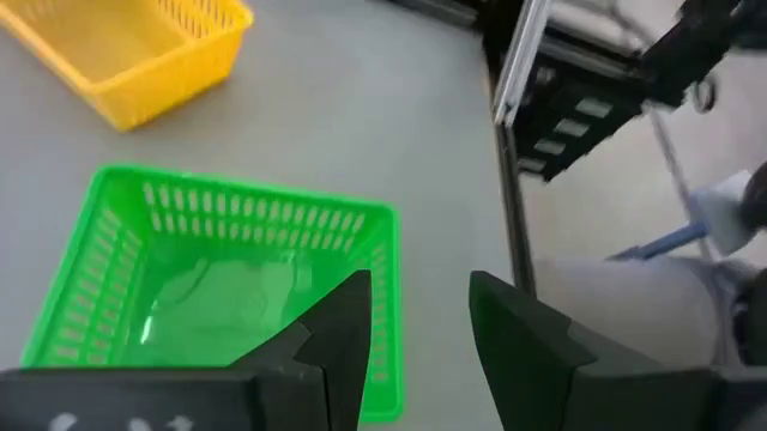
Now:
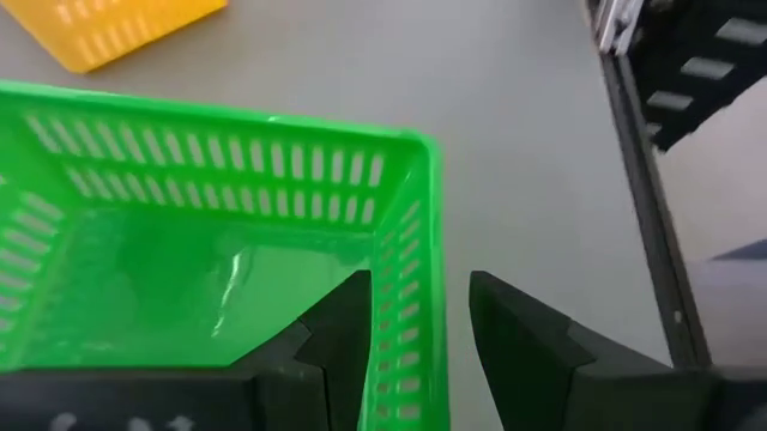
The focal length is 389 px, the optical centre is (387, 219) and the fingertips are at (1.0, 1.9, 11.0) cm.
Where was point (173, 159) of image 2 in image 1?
[230, 212]
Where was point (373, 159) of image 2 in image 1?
[357, 217]
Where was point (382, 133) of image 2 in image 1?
[365, 203]
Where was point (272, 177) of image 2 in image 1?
[293, 224]
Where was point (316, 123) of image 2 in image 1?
[326, 196]
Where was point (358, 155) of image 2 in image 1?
[349, 214]
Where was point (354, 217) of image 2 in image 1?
[338, 248]
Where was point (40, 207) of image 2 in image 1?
[132, 238]
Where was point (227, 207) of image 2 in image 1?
[254, 239]
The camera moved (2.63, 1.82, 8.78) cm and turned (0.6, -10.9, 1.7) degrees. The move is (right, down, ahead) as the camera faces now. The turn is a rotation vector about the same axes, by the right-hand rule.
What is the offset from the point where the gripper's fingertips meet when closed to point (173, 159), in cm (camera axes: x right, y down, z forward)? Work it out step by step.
Match in image 1: (230, 212)
Lens distortion: small
Without the rotation = (230, 212) rotated by (-0.6, 10.9, -1.7) degrees = (311, 220)
Disparity in x = 311 - 173 = 138 px
Pixels from centre = 311 - 387 = -76 px
Depth = (focal length * move right - pixels from centre * move ahead) / disparity = (389 * 2.63 - (-76) * 8.78) / 138 = (1023.07 - (-667.28)) / 138 = 1690.35 / 138 = 12.2 cm
Right of the camera = (x - centre x) * depth / focal length = (173 - 387) * 12.2 / 389 = -6.7 cm
Down from the camera = (y - centre y) * depth / focal length = (159 - 219) * 12.2 / 389 = -1.9 cm
From the fingertips = (right, down, depth) - fingertips = (-6.7, -1.9, 12.2) - (1.0, 1.9, 11.0) = (-7.7, -3.8, 1.2) cm
Between the fingers? no
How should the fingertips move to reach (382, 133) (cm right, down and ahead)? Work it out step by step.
Match in image 1: (365, 203)
Lens distortion: small
Without the rotation = (365, 203) rotated by (-0.6, 10.9, -1.7) degrees = (439, 207)
Disparity in y = 207 - 133 = 74 px
Pixels from centre = 207 - 219 = -12 px
Depth = (focal length * move down - pixels from centre * move ahead) / disparity = (389 * 1.82 - (-12) * 8.78) / 74 = (707.98 - (-105.36)) / 74 = 813.34 / 74 = 11.0 cm
Right of the camera = (x - centre x) * depth / focal length = (382 - 387) * 11.0 / 389 = -0.1 cm
Down from the camera = (y - centre y) * depth / focal length = (133 - 219) * 11.0 / 389 = -2.4 cm
From the fingertips = (right, down, depth) - fingertips = (-0.1, -2.4, 11.0) - (1.0, 1.9, 11.0) = (-1.1, -4.3, 0.0) cm
Between the fingers? no
